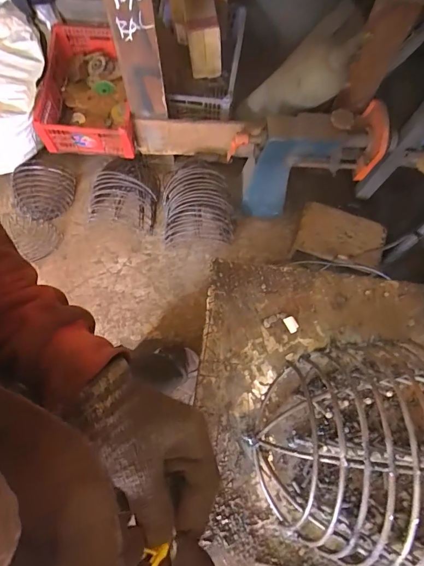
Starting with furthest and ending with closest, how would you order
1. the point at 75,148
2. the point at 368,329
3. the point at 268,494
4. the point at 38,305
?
the point at 75,148 > the point at 368,329 > the point at 268,494 > the point at 38,305

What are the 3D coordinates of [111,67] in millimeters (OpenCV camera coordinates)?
(-361, -772, 1291)

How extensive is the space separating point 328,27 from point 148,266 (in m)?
0.933

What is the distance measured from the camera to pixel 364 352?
423 mm

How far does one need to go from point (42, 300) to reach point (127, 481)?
15.5 centimetres

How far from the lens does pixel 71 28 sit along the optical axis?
4.057 ft

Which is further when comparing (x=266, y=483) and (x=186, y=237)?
(x=186, y=237)

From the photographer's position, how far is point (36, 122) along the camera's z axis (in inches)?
45.73

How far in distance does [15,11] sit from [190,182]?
760 mm

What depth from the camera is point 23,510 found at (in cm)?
23.4

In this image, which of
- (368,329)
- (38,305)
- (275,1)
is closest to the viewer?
(38,305)

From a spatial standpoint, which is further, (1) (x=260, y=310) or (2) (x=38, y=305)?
(1) (x=260, y=310)

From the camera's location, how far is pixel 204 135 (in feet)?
4.003

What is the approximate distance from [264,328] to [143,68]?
0.886m

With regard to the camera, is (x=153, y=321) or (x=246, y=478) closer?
(x=246, y=478)

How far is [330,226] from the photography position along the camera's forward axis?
4.010 ft

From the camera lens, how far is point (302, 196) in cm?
145.4

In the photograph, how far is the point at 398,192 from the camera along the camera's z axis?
1.331 meters

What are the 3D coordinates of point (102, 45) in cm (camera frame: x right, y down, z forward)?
(-38.6, -83.5, 127.1)

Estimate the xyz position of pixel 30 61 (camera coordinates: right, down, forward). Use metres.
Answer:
(-0.584, -0.711, 1.160)

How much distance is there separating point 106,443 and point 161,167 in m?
1.276

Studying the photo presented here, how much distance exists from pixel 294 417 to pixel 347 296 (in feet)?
0.524

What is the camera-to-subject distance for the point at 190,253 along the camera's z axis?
1.352m
